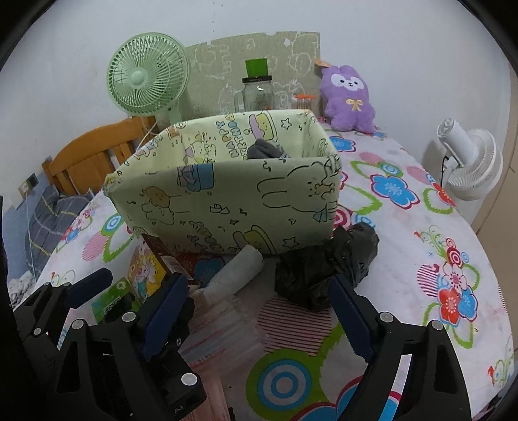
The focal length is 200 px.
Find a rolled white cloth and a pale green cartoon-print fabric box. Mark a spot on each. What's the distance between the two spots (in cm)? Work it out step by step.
Rolled white cloth: pixel (234, 274), depth: about 15.1 cm
Pale green cartoon-print fabric box: pixel (226, 207), depth: about 14.4 cm
Offset across the image: about 5.1 cm
Depth offset = 15.1 - 14.4 = 0.7 cm
Total distance = sqrt(offset across the image^2 + depth offset^2) = sqrt(5.1^2 + 0.7^2) = 5.1 cm
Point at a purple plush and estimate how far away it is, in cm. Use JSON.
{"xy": [350, 96], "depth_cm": 38.3}
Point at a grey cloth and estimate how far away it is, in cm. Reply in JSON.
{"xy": [264, 150], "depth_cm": 22.7}
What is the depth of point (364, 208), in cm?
21.9
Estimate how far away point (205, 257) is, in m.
0.194
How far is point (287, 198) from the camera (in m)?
0.133
